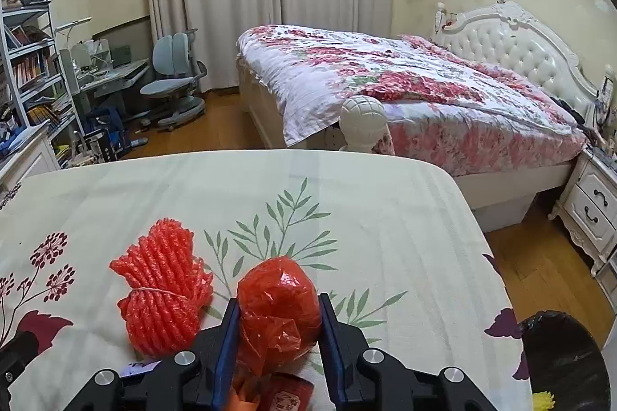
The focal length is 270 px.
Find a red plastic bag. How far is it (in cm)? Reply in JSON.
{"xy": [280, 324], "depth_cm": 9.8}
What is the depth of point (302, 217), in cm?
23.5
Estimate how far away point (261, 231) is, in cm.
22.4
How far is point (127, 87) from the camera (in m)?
1.542
